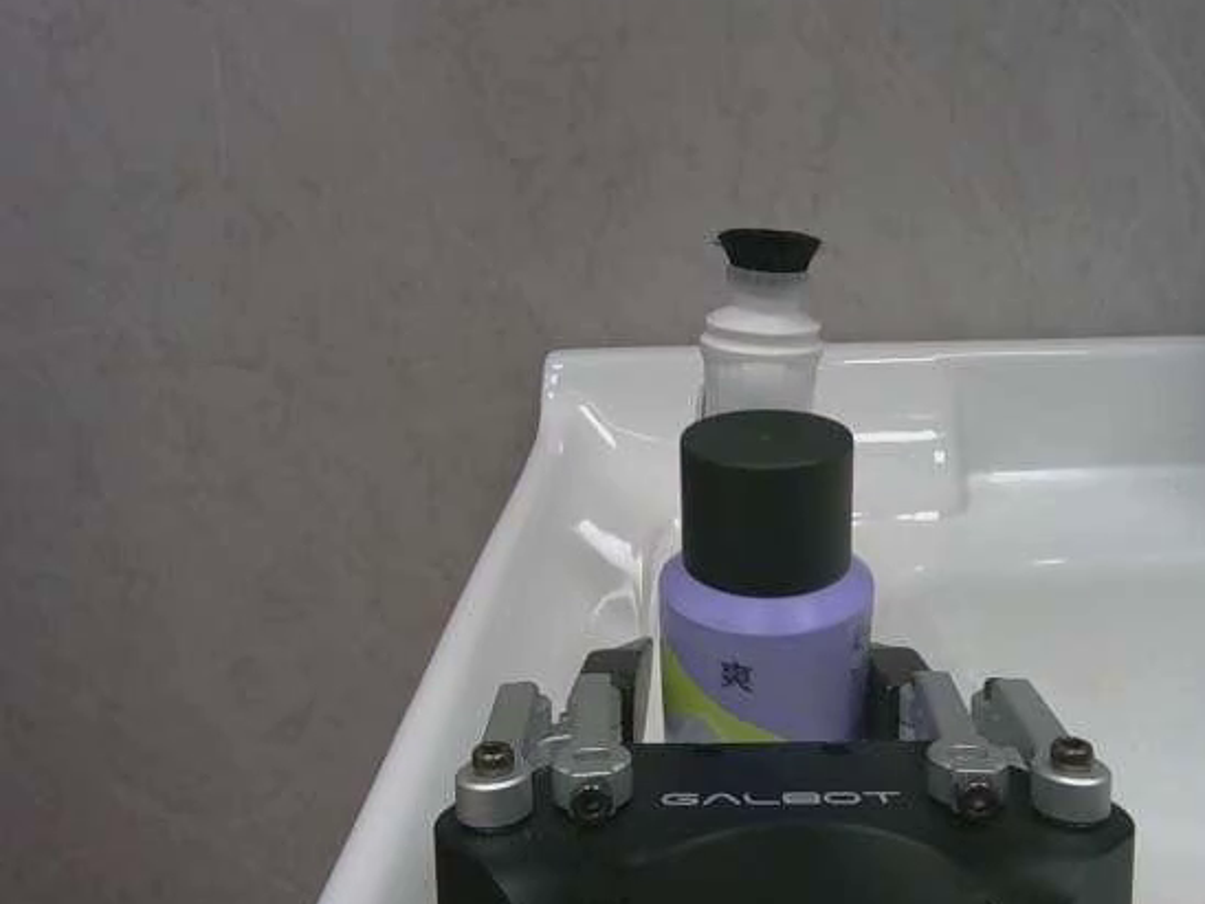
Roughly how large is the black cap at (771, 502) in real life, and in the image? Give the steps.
True size ≈ 3.3 cm
Opposite edges: (682, 502), (849, 502)
Size in pixels = 849 - 682 = 167 px
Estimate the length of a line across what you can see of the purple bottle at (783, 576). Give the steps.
True size ≈ 4.4 cm
Opposite edges: (660, 576), (871, 576)
Size in pixels = 871 - 660 = 211 px
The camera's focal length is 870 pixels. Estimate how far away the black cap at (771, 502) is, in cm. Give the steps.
Depth = focal length × true size / size in pixels = 870 × 3.3 / 167 = 17.2 cm
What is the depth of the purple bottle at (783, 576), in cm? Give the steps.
Depth = focal length × true size / size in pixels = 870 × 4.4 / 211 = 18.1 cm
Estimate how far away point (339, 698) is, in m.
0.547
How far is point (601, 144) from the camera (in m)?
0.435
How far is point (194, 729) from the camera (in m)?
0.552
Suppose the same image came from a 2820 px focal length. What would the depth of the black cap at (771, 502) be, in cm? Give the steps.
Depth = focal length × true size / size in pixels = 2820 × 3.3 / 167 = 55.7 cm
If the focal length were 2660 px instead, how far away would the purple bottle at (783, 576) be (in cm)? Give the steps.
Depth = focal length × true size / size in pixels = 2660 × 4.4 / 211 = 55.5 cm
